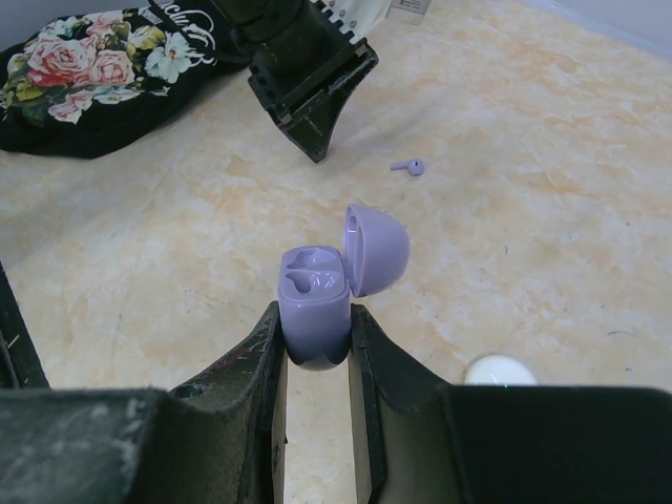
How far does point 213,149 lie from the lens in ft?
1.500

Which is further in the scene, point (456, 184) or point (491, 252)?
point (456, 184)

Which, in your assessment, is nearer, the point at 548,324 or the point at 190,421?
the point at 190,421

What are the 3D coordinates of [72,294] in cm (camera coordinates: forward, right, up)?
(37.1, -23.9, -3.6)

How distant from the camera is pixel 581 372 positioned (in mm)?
293

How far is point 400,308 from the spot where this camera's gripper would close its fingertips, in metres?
0.194

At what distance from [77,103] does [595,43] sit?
2.020ft

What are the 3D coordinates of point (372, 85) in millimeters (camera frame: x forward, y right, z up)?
(493, 44, 204)

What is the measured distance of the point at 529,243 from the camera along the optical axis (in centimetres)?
35.5

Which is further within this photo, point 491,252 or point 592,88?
point 592,88

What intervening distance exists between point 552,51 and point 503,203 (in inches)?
10.09

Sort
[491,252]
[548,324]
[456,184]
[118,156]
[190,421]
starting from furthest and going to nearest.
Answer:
[118,156] > [456,184] > [491,252] > [548,324] > [190,421]

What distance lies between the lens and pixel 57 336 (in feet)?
1.144

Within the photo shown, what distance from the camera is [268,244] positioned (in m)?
0.380

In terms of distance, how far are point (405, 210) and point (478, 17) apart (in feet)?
1.156

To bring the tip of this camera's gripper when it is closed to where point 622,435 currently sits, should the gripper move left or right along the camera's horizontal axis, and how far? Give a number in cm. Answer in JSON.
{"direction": "right", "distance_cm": 2.6}

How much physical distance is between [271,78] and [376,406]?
0.320 m

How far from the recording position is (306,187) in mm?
413

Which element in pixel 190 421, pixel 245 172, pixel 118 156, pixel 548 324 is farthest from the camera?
pixel 118 156

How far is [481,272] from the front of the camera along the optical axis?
34.3 centimetres

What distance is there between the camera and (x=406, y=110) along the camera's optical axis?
462 millimetres

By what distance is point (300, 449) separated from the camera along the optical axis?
28.2 cm

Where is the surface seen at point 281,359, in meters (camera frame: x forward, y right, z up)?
(0.113, -0.015, -0.029)

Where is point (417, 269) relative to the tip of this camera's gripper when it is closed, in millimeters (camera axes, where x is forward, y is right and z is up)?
(202, 73, 8)

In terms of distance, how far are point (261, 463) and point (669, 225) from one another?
0.412 metres

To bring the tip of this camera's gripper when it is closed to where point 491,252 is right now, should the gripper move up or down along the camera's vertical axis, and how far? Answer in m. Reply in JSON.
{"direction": "up", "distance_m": 0.023}

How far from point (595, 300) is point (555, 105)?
0.238 m
